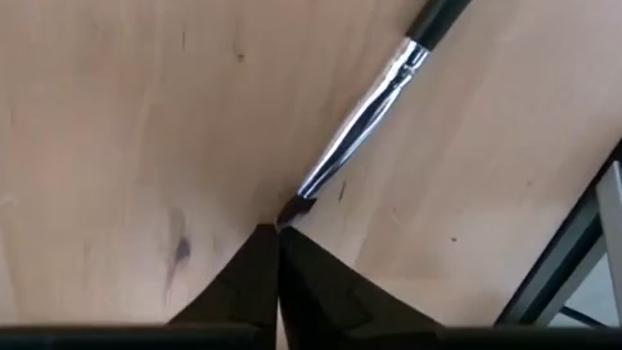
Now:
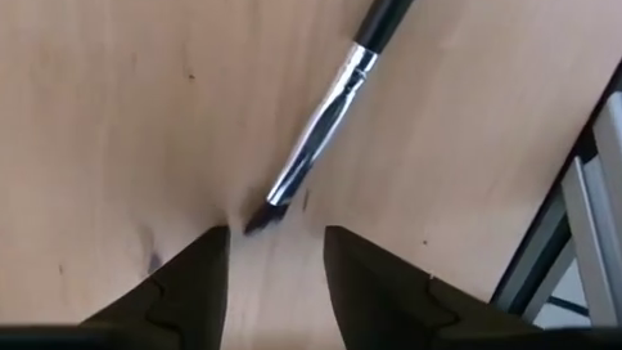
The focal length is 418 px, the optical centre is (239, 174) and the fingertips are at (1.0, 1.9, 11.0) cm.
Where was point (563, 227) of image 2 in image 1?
[591, 231]
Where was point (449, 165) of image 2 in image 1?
[488, 162]
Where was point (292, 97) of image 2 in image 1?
[343, 84]
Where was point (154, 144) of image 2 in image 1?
[191, 126]
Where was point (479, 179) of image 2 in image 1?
[516, 178]
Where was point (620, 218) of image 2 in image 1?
out of view
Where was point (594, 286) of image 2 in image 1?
out of view
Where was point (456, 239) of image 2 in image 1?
[485, 239]
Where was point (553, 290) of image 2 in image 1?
[573, 295]
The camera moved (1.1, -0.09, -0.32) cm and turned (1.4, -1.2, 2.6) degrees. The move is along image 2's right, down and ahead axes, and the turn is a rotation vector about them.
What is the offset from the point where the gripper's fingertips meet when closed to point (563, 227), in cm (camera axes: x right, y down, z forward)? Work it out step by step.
Match in image 1: (591, 231)
Lens distortion: small
Without the rotation = (591, 231) rotated by (-1.4, 1.2, -2.6) degrees = (610, 226)
Shift in x = 610 − 563 = 47 px
Pixels from centre = 610 − 239 = 371 px
Depth = (focal length × move right − pixels from centre × move ahead) ÷ shift = (418 × 1.1 − 371 × (-0.32)) ÷ 47 = (459.8 − (-118.72)) ÷ 47 = 578.52 ÷ 47 = 12.3 cm
Right of the camera ≈ 9.7 cm
Down from the camera ≈ 1.6 cm
From the fingertips = (right, down, depth) − fingertips = (9.7, 1.6, 12.3) − (1.0, 1.9, 11.0) = (8.7, -0.3, 1.3) cm
Would the fingertips close on that exact spot? no
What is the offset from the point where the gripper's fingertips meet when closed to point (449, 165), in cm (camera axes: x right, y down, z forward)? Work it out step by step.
Match in image 1: (488, 162)
Lens distortion: small
Without the rotation = (488, 162) rotated by (-1.4, 1.2, -2.6) degrees = (499, 161)
Shift in x = 499 − 449 = 50 px
Pixels from centre = 499 − 239 = 260 px
Depth = (focal length × move right − pixels from centre × move ahead) ÷ shift = (418 × 1.1 − 260 × (-0.32)) ÷ 50 = (459.8 − (-83.2)) ÷ 50 = 543 ÷ 50 = 10.9 cm
Right of the camera = (x − centre x) × depth ÷ focal length = (449 − 239) × 10.9 ÷ 418 = 5.5 cm
Down from the camera = (y − centre y) × depth ÷ focal length = (165 − 174) × 10.9 ÷ 418 = -0.2 cm
From the fingertips = (right, down, depth) − fingertips = (5.5, -0.2, 10.9) − (1.0, 1.9, 11.0) = (4.5, -2.1, -0.1) cm
Would the fingertips close on that exact spot? no
